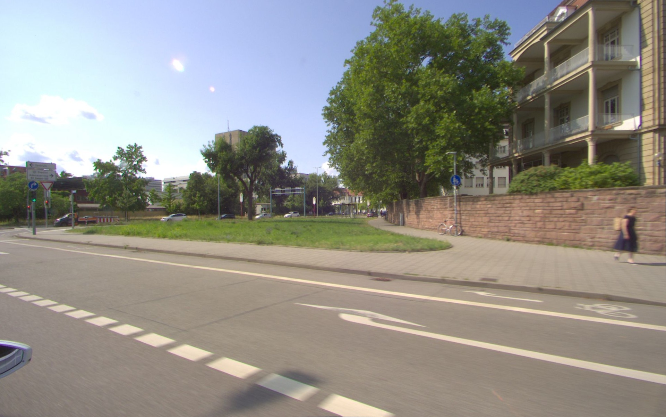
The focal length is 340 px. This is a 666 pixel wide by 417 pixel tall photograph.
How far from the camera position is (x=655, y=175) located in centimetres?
2084

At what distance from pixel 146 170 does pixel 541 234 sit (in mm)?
72974

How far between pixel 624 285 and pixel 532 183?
8.57 m

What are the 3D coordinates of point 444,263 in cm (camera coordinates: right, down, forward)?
(340, 142, 1046)

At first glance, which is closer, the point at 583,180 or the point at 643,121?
the point at 583,180

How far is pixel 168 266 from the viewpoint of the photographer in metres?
10.7

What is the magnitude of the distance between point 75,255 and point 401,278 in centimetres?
1259

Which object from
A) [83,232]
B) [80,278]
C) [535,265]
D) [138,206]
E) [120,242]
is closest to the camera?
[80,278]

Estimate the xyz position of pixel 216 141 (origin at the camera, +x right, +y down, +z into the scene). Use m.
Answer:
(-13.58, -8.17, 39.65)

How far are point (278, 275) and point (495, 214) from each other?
40.8 feet

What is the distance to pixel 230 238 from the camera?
17582mm

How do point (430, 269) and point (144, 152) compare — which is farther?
point (144, 152)

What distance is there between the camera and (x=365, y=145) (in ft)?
87.8

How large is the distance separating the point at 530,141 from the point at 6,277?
38638 mm

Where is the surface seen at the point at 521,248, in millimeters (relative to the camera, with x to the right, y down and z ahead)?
(7697, 1311, 13918)

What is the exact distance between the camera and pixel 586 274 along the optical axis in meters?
8.56

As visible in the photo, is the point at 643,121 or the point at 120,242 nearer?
the point at 120,242

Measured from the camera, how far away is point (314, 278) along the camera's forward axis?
8952mm

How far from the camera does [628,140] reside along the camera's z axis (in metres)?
22.6

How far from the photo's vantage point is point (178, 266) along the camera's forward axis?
10.8 m

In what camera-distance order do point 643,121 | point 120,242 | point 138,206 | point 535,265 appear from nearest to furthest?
point 535,265, point 120,242, point 643,121, point 138,206

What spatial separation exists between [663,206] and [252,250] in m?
14.5

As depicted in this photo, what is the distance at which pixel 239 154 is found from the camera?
127 feet
